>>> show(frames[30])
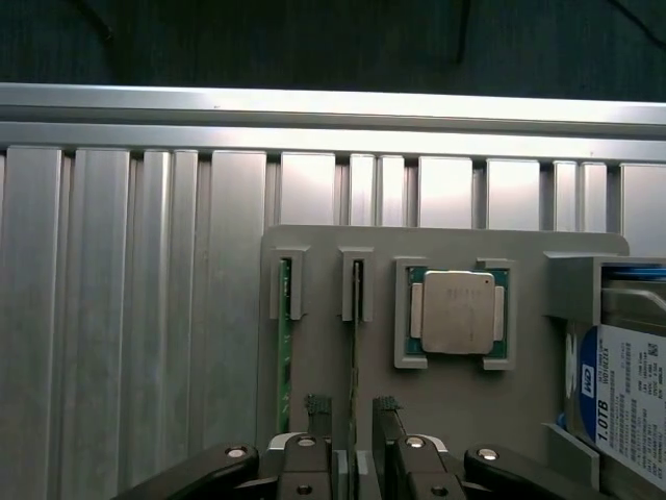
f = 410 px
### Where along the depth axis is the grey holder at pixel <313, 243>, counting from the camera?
About 229 mm.

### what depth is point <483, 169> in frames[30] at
That's 242 mm.

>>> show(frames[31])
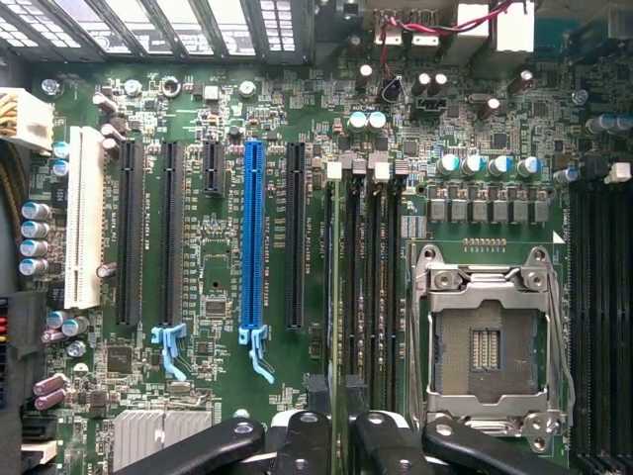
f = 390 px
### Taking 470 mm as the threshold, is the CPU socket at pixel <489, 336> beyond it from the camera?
no

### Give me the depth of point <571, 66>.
201 mm from the camera.

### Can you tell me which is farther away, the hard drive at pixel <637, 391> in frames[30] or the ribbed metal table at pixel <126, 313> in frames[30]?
That would be the ribbed metal table.

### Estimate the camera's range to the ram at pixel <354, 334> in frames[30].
Estimated at 204 mm.

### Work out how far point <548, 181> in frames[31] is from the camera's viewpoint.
Approximately 198 mm.

